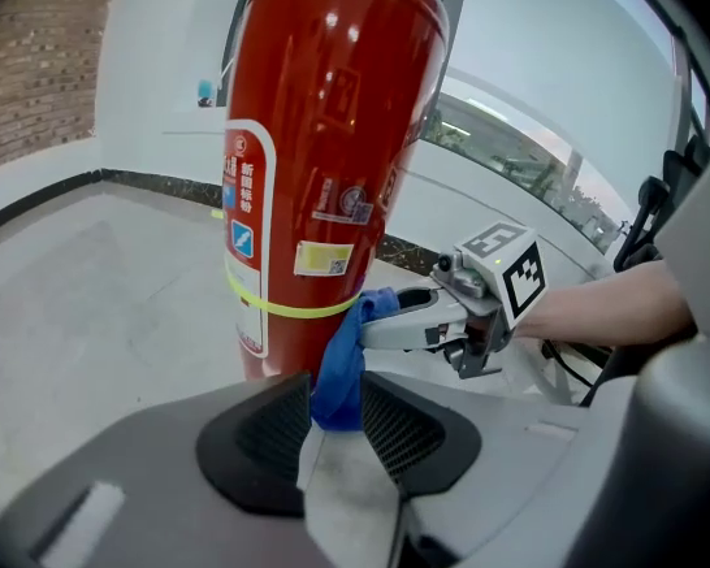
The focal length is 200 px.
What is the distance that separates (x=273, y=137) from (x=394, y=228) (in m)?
0.568

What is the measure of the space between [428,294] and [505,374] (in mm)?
412

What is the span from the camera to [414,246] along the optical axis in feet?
2.045

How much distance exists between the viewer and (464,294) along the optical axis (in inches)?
6.86

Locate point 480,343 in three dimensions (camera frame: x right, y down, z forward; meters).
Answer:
(0.119, 0.056, 0.169)

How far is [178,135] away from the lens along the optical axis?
1.578 feet

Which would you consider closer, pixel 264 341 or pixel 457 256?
pixel 264 341

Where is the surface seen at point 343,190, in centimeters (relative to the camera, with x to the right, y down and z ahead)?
(-0.5, -4.7, 9.1)

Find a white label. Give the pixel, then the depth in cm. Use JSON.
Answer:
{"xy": [246, 229], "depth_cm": 10.0}

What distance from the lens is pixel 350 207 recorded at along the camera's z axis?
0.323ft

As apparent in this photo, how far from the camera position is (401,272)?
2.110ft

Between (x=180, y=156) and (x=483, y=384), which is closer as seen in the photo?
(x=483, y=384)

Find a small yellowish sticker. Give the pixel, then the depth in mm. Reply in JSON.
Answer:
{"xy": [324, 260], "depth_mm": 114}

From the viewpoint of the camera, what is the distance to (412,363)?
1.224 ft

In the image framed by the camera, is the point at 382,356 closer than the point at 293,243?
No

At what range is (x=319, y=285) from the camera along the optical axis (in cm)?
12.3

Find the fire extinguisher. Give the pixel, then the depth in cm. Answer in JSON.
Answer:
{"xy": [336, 118], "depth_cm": 6.9}

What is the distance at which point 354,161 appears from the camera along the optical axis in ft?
0.276

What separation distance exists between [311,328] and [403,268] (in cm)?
56.8

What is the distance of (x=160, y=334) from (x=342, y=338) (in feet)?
1.066
